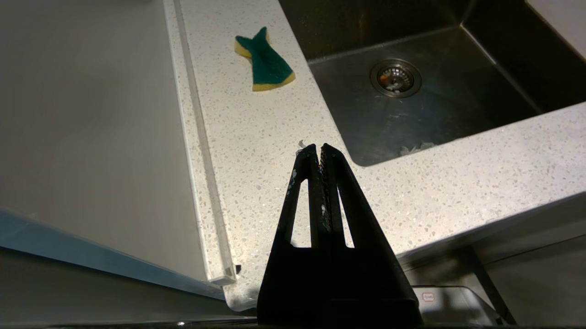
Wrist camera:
What's the depth of the green-and-yellow sponge near column 266, row 64 in this frame? Roughly is fine. Reply in plain English. 0.40 meters.
Next: the spot at pixel column 394, row 225 or the spot at pixel column 397, row 19, which is closer to the camera? Reply in plain English. The spot at pixel column 394, row 225 is closer.
Work out which of the spot at pixel column 212, row 25 and the spot at pixel column 400, row 137 is closer to the camera. Reply in plain English. Should be the spot at pixel column 212, row 25.
Taking depth into account, what's the distance between the green-and-yellow sponge near column 266, row 64 and the spot at pixel column 397, row 19? Roughly is fine. Reply in plain English. approx 0.43 meters
How far away from the viewer does the spot at pixel column 321, row 131 sit? Roughly is fine. Reply in plain English. About 0.37 meters from the camera.
Depth reading at the spot at pixel column 209, row 238? Roughly is fine. Reply in plain English. 0.30 meters from the camera.
What distance separates the spot at pixel column 496, row 169 from the camera? Roughly is fine. Reply in plain English. It's about 0.34 meters away.
what's the real distance the spot at pixel column 496, row 169 to the spot at pixel column 400, row 137
Roughly is fine. Reply in plain English. ~0.27 meters
